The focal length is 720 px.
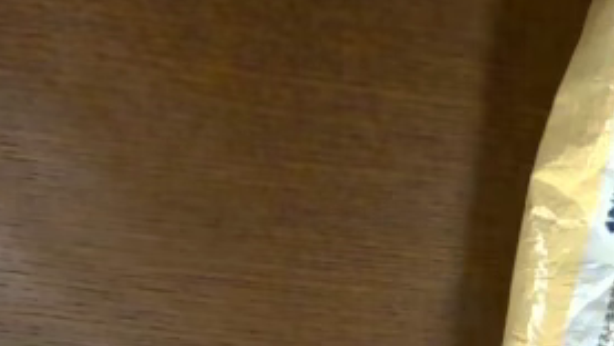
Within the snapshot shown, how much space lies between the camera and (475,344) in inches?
6.88

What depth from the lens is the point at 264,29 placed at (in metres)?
0.148

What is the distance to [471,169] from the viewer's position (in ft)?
0.507

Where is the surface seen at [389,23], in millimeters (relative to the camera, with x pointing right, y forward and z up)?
(17, 143, 30)

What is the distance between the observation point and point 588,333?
5.37 inches

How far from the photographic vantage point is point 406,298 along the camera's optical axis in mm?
171

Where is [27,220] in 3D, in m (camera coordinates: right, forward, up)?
(-0.064, 0.176, -0.011)

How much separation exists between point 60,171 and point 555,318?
0.112 metres

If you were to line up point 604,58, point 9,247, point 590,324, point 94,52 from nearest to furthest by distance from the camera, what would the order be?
point 604,58 → point 590,324 → point 94,52 → point 9,247

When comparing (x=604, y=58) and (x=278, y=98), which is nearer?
(x=604, y=58)

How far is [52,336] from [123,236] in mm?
38

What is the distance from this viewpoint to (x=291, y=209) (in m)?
0.165

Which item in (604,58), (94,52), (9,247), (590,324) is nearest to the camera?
(604,58)

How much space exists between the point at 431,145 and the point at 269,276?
51mm

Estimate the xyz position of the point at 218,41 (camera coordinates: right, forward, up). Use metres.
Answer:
(-0.017, 0.150, 0.027)

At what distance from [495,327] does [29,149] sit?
115mm

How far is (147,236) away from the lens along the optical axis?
0.570 feet

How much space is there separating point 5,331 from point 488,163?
12.9 cm

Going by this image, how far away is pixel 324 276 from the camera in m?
0.172

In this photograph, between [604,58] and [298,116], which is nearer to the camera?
[604,58]

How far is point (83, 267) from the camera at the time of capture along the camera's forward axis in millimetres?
181

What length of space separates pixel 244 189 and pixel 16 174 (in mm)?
52

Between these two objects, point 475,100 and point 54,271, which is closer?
point 475,100
